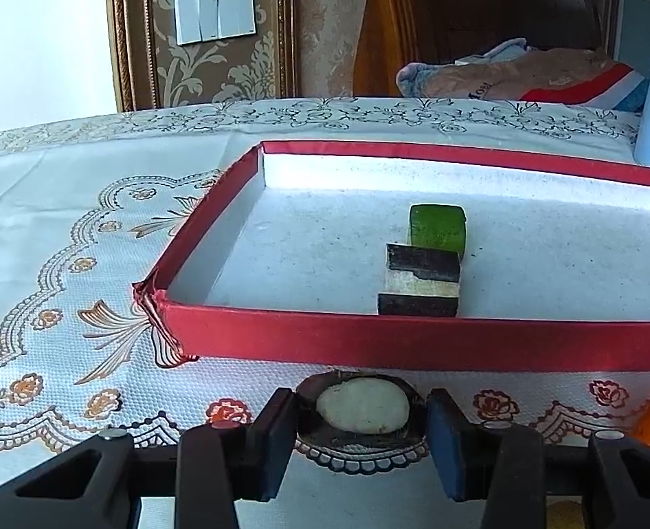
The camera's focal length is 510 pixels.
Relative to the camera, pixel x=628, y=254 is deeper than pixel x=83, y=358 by 3 inches.
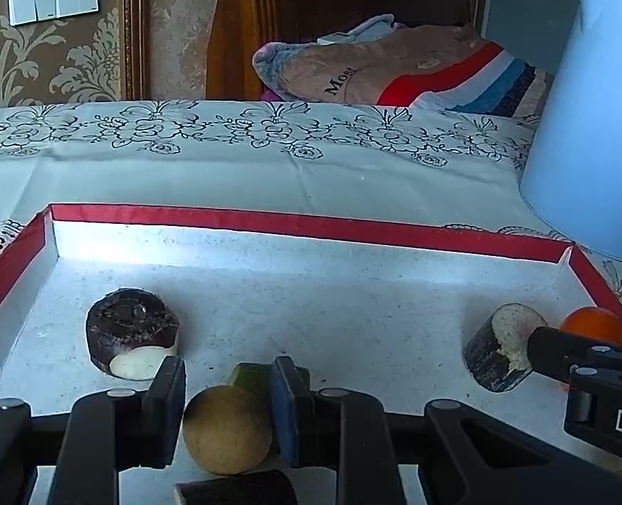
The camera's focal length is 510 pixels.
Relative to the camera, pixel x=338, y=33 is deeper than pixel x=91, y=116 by 35 inches.
